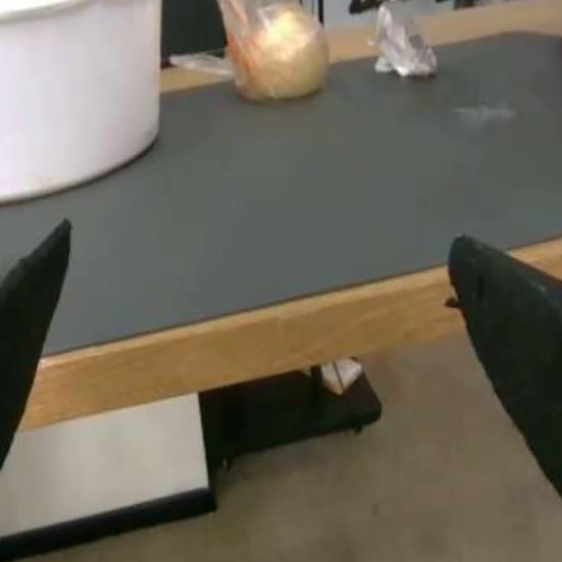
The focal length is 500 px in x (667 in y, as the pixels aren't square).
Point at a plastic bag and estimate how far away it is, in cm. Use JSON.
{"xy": [276, 43], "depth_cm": 43.6}
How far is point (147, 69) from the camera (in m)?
0.356
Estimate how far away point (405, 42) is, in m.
0.466
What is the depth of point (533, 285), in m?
0.097
